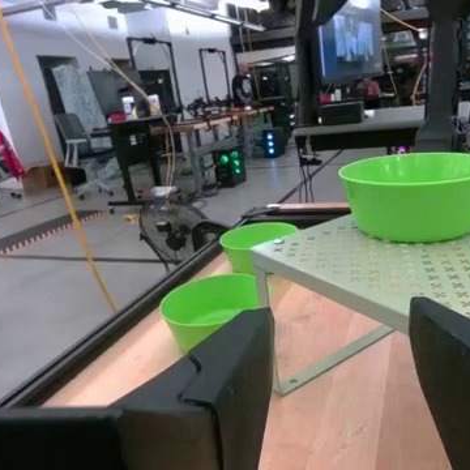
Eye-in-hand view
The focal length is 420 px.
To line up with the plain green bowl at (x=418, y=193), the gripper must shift right.
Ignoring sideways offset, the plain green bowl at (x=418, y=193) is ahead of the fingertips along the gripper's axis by 17.6 centimetres.
